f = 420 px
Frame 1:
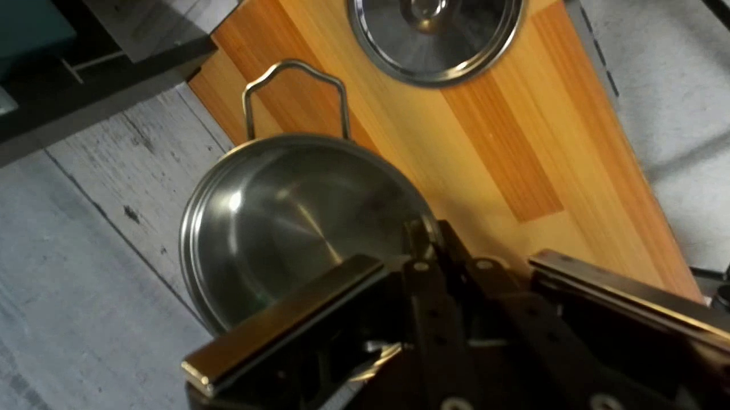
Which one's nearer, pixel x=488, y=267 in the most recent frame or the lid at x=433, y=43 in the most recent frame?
pixel x=488, y=267 in the most recent frame
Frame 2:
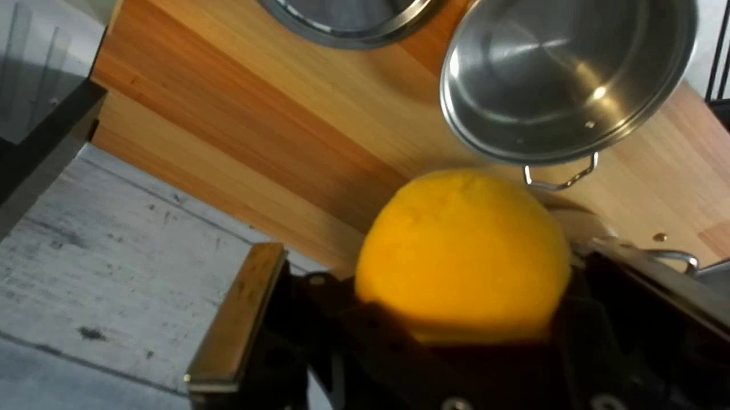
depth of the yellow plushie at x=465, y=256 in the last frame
10.3 centimeters
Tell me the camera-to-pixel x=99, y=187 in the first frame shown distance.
25.2 centimeters
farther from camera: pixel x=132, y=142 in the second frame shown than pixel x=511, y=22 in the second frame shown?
yep
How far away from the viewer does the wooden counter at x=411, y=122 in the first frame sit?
27.2 centimeters
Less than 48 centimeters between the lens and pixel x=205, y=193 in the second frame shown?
yep
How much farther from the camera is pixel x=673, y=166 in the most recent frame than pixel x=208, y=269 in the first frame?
5.5 centimeters
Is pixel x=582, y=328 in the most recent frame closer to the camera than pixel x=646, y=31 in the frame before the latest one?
yep
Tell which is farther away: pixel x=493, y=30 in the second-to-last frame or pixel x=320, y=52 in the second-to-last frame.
pixel x=320, y=52 in the second-to-last frame
